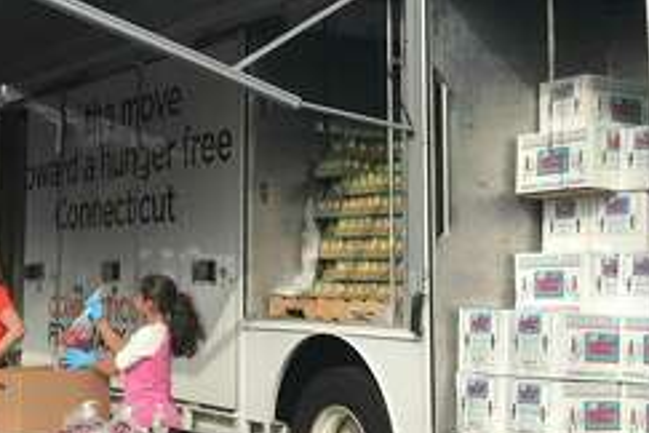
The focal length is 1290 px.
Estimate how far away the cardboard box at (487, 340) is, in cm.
568.0
